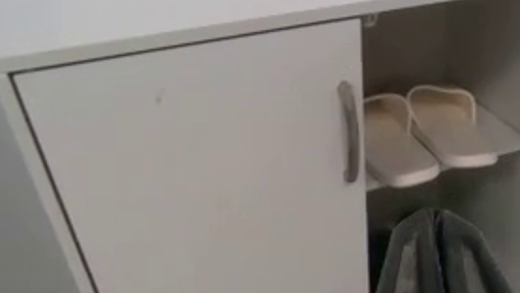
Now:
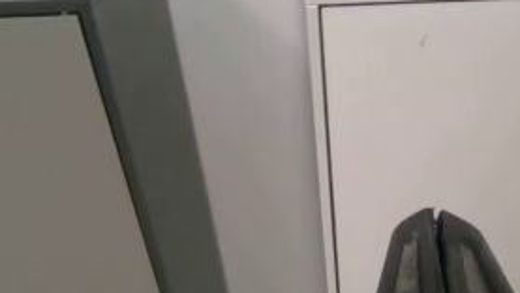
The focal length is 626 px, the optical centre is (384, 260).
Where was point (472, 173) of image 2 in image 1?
[255, 228]
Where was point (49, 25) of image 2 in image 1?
out of view
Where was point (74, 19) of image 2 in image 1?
out of view
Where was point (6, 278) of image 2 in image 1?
out of view
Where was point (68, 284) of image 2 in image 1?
out of view
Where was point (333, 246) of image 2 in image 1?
out of view
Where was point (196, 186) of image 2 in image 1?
out of view
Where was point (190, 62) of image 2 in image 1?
out of view
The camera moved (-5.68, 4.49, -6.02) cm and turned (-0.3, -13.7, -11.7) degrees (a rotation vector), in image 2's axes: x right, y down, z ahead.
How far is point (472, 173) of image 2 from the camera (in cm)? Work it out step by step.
Match in image 1: (255, 228)
Lens distortion: small
Without the rotation = (255, 228) rotated by (0.3, 13.7, 11.7) degrees = (415, 215)
Disparity in x = 415 − 472 = -57 px
Pixels from centre = 415 − 384 = 31 px
Depth = (focal length × move right − pixels from centre × move ahead) / disparity = (626 × (-5.68) − 31 × (-6.02)) / (-57) = (-3555.68 − (-186.62)) / (-57) = -3369.06 / (-57) = 59.1 cm
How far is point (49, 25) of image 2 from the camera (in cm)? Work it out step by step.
Match in image 1: out of view, so can't triangulate
Depth by eye ≈ 45.9 cm
